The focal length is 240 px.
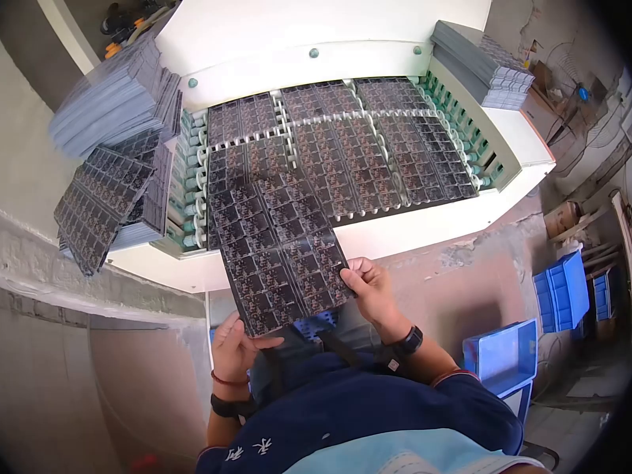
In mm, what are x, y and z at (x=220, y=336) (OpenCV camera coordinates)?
(-139, 151, 321)

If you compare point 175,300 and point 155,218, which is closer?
point 155,218

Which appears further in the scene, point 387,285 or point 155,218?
point 387,285

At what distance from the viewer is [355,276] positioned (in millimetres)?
353

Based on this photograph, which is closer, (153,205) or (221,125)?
(153,205)

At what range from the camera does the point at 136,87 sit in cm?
24.9

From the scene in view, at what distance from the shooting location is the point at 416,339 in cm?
34.9

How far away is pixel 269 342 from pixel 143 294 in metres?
0.686

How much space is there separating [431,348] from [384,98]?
1.852 ft

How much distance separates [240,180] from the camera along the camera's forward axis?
452 millimetres

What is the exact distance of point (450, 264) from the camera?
1.307 meters

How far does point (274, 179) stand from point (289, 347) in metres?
0.402

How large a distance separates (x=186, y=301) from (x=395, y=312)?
42.08 inches

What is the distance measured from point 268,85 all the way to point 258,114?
3.58 inches

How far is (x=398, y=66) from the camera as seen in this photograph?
53.3 cm

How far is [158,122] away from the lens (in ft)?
1.072

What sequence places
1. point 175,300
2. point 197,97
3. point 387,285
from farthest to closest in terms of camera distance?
point 175,300 > point 197,97 > point 387,285

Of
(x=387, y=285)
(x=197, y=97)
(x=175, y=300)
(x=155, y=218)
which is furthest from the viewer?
(x=175, y=300)

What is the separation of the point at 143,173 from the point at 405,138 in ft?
1.652

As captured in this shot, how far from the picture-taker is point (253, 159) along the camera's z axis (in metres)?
0.468

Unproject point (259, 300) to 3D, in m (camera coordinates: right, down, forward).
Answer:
(-0.080, 0.093, 0.339)

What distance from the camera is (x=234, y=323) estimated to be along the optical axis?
12.86 inches

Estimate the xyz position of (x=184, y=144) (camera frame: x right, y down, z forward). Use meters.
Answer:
(-0.314, -0.225, 0.495)
